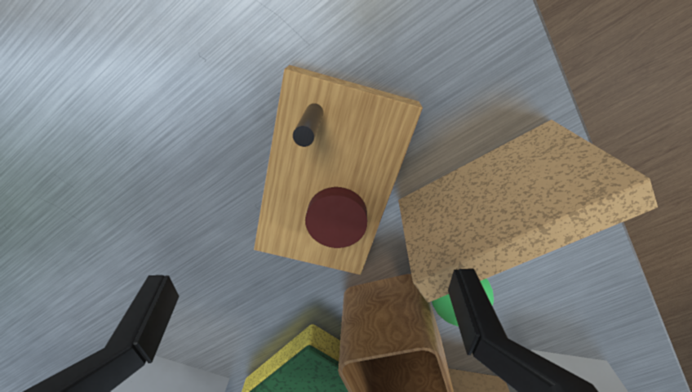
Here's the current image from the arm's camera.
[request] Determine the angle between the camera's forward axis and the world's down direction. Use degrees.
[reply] 29
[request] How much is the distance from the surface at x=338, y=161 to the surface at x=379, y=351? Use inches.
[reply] 4.4
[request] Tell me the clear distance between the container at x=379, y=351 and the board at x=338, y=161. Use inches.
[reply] 0.8
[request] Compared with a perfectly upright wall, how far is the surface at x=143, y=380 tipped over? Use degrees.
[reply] 0
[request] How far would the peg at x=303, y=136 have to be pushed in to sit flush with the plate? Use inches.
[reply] 1.5
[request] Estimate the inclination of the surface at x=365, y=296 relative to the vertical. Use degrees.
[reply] 0
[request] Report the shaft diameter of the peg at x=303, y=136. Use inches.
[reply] 0.4
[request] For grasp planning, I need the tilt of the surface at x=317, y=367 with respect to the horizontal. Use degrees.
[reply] 0
